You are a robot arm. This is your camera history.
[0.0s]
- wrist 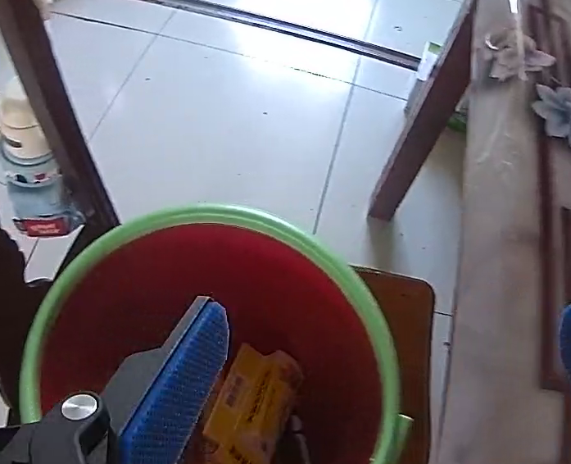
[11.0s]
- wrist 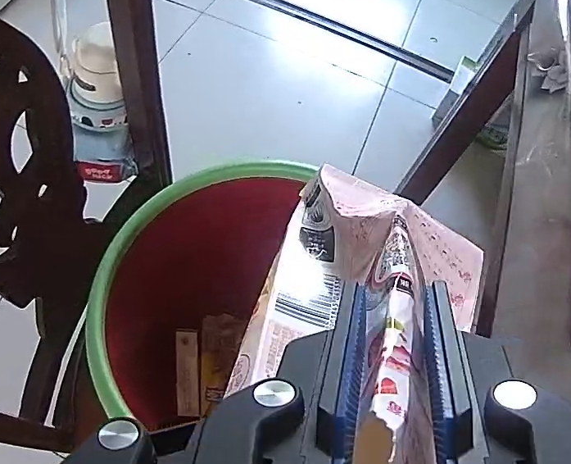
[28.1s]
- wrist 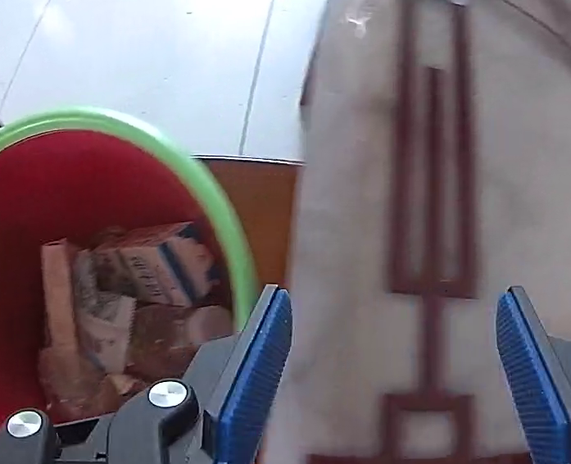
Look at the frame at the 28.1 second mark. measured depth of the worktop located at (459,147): 0.24 metres
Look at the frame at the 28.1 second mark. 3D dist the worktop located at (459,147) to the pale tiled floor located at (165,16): 1.09 metres
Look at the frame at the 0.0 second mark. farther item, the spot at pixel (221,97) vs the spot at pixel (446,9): the spot at pixel (446,9)
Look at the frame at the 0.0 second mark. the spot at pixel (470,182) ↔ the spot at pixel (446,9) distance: 1.52 metres
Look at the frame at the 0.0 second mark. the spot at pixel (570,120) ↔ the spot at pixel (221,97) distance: 1.06 metres
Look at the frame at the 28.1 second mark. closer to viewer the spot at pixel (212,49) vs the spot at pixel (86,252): the spot at pixel (86,252)
